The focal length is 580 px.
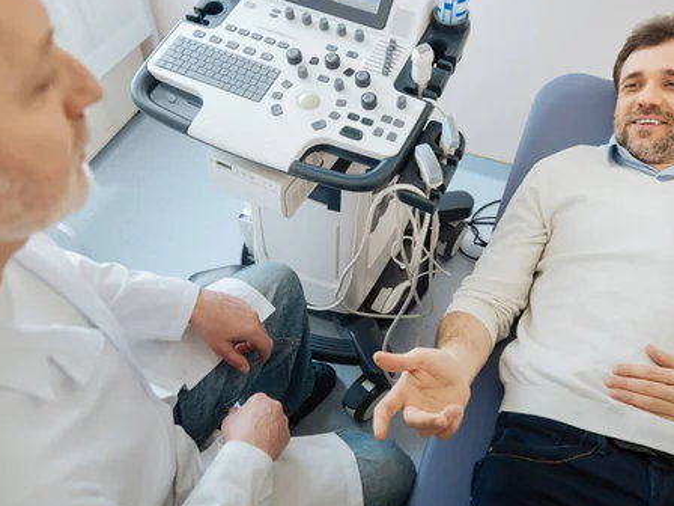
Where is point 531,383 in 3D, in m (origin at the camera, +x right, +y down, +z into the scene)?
(0.37, 0.24, 1.07)

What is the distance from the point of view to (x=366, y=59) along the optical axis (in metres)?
1.27

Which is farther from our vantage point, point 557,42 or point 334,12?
point 557,42

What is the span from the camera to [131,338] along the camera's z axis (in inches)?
44.9

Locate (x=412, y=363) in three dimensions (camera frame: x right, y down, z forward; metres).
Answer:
(0.12, 0.18, 0.93)

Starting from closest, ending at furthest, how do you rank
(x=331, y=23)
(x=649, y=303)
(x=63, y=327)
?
(x=63, y=327) < (x=649, y=303) < (x=331, y=23)

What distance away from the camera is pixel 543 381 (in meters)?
1.05

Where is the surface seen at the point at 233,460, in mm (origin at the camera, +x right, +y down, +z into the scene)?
(-165, 334, 955)

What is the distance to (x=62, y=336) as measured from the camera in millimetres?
831

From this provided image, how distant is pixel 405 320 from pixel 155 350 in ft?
3.03

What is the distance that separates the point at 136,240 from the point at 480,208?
1219 millimetres

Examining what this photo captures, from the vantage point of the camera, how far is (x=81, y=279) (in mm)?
966

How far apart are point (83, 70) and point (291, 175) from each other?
1.62 ft

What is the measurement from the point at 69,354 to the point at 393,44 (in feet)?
2.93

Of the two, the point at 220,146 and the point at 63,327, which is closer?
the point at 63,327

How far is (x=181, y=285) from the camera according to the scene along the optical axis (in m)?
1.13

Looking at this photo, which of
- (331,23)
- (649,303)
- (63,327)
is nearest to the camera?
(63,327)

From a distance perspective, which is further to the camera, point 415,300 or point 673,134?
point 415,300

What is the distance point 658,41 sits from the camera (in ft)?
4.17

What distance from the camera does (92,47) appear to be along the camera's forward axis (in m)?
2.09

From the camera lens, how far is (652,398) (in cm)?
97

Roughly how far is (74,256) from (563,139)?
1.11 meters

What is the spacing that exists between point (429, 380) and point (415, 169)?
1.41ft
